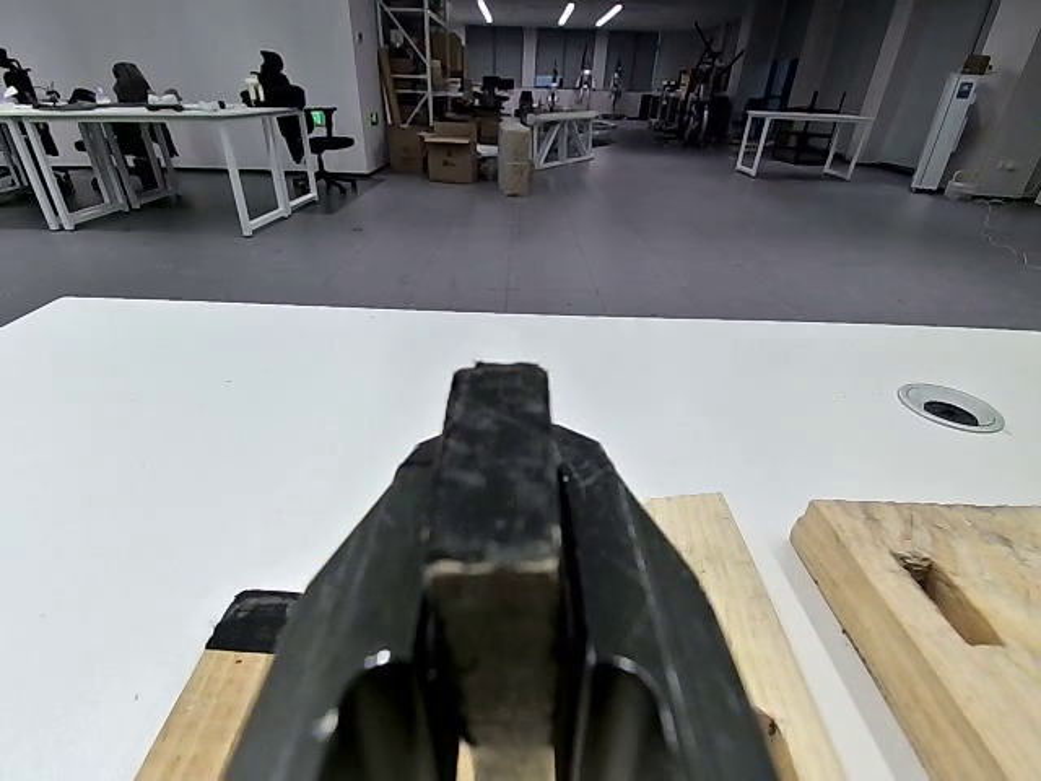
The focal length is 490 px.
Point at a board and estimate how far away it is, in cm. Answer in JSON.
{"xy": [931, 586], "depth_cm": 15.7}
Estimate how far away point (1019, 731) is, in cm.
12.0
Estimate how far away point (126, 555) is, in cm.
18.3
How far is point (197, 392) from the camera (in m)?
0.268
